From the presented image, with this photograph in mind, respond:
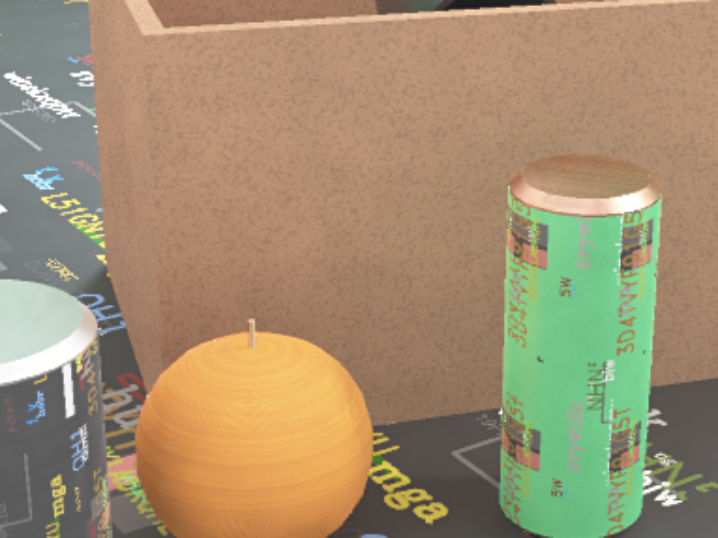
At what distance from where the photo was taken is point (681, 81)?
2.198ft

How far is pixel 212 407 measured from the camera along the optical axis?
0.57 metres

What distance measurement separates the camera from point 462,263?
0.68m

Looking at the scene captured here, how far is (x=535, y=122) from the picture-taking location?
2.168 ft

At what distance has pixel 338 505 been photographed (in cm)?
58.0

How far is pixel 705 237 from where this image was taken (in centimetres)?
70.1

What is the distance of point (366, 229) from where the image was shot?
0.66 metres
